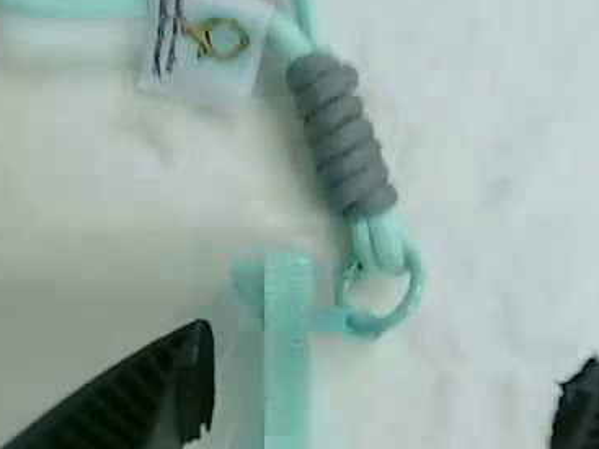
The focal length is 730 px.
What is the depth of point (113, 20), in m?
0.207
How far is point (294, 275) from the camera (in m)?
0.178
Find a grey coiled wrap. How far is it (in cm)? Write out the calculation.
Position in the image: (345, 149)
Edges: (314, 54), (367, 215)
Size in the image = sqrt((367 - 314)^2 + (215 - 54)^2) = 169 px
Real size: about 4.4 cm
Distance from the camera = focal length * real size / size in the image = 730 * 4.4 / 169 = 19.0 cm
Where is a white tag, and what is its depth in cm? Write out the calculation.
Position in the image: (208, 30)
Edges: (149, 27), (260, 57)
Size in the image = sqrt((260 - 149)^2 + (57 - 27)^2) = 115 px
Real size: about 3.2 cm
Distance from the camera = focal length * real size / size in the image = 730 * 3.2 / 115 = 20.3 cm
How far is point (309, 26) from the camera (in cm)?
19.9
